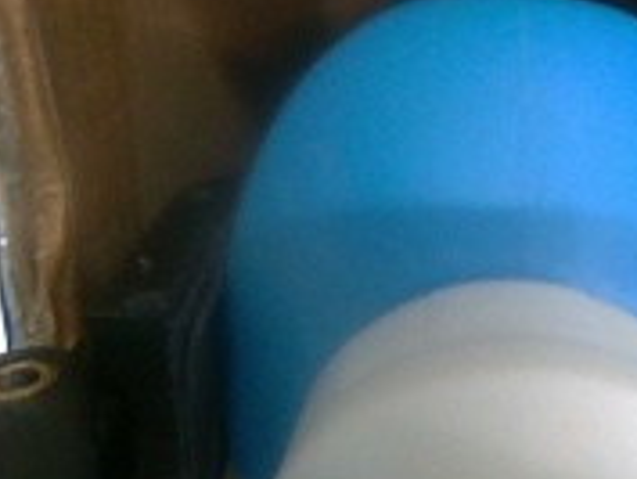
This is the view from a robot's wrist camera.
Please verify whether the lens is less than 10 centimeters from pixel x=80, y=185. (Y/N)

Y

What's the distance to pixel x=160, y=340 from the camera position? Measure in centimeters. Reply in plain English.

I'd say 7.3 centimeters.

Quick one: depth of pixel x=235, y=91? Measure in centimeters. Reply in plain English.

12.6 centimeters or so.

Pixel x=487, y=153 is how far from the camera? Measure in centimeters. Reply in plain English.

Depth: 7.2 centimeters.

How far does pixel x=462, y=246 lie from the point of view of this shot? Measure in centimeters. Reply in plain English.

Pixel x=462, y=246 sits about 7.2 centimeters away.

